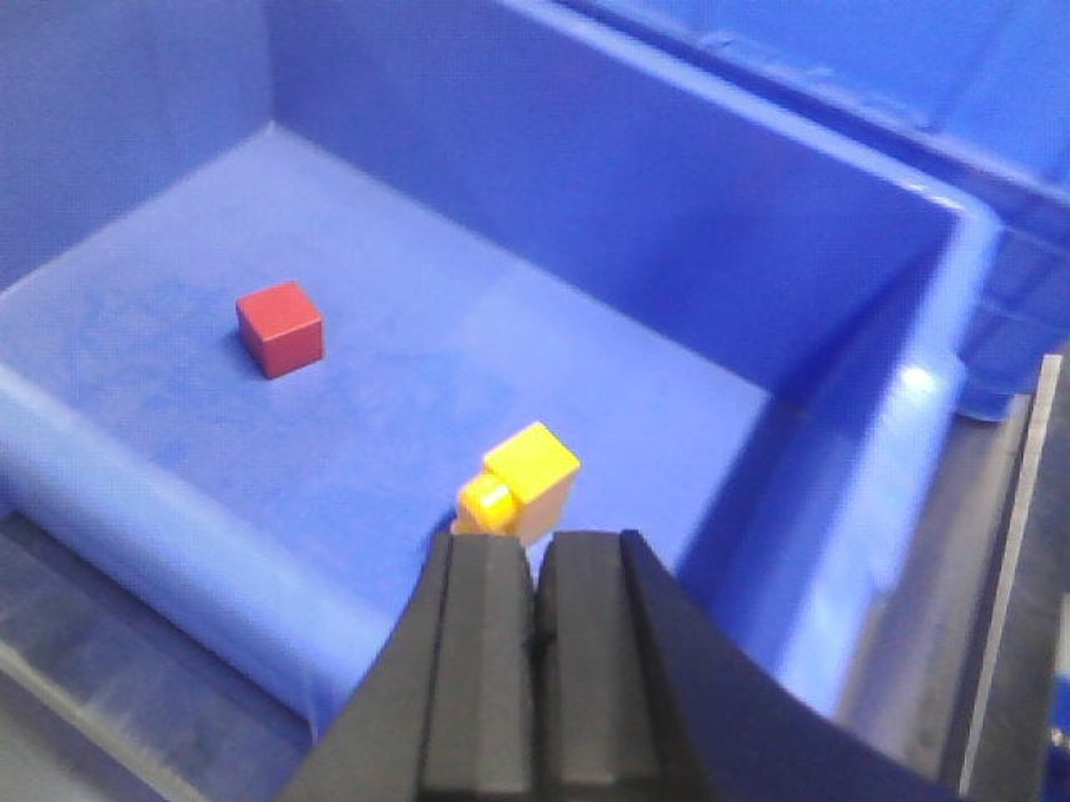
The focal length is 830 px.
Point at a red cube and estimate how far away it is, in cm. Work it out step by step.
Position in the image: (280, 321)
Edges: (266, 289), (298, 366)
Apparent size = √((298 - 266)² + (366 - 289)²) = 83 px
Actual size ≈ 4.6 cm
Distance = focal length × actual size / apparent size = 830 × 4.6 / 83 = 46.0 cm
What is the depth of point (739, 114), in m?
0.424
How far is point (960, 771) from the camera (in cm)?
38.9
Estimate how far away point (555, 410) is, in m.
0.488
